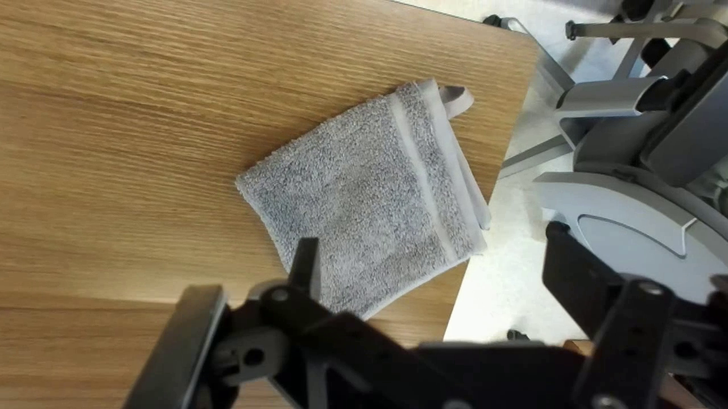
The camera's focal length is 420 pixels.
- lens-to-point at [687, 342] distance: 11.3 cm
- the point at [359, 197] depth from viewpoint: 34.4 cm
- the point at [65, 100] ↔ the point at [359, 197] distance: 22.7 cm
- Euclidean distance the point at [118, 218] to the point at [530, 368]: 34.6 cm
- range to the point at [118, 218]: 34.0 cm
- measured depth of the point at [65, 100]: 30.2 cm
